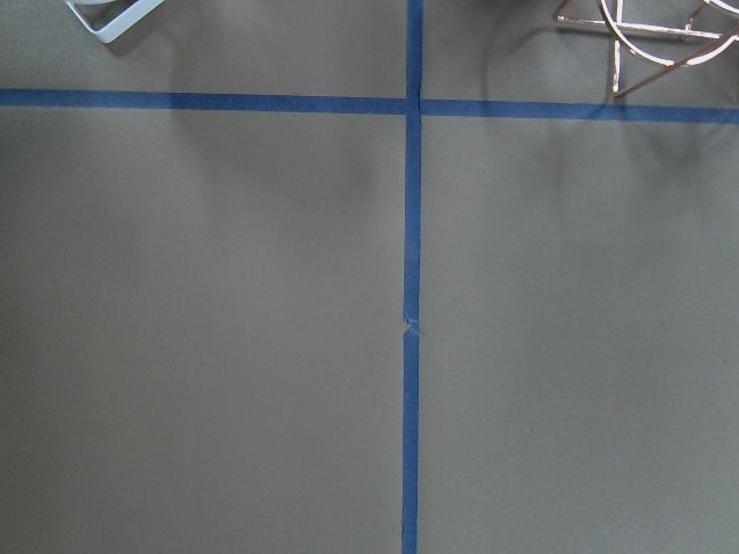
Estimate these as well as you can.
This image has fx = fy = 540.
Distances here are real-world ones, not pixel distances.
Q: Kindly provide the distance between point (270, 278) and point (632, 133). Use a full sentence.
A: The vector from point (270, 278) to point (632, 133) has a length of 24.7 cm.
Q: Please give distance of point (447, 399) from point (368, 129). Tell me briefly.
A: distance from point (447, 399) to point (368, 129) is roughly 17.7 cm
Q: Determine whether point (520, 80) is positioned at a distance of less than 27 cm from the camera.
A: no
Q: Work out how far point (368, 129) is from the camera's viewpoint. Tell me briefly.
A: The camera's distance to point (368, 129) comes out to 33.3 cm.
Q: what is distance between point (352, 290) and point (433, 345)
Use a full sentence.
A: The segment joining point (352, 290) and point (433, 345) has a length of 6.2 cm.
Q: Give me the depth of point (352, 290). Tell me briefly.
A: The picture puts point (352, 290) at a depth of 33.7 cm.
Q: Tell me the distance from the viewpoint to point (632, 133). Tell me briefly.
A: Looking through the camera, point (632, 133) is about 34.5 cm away.
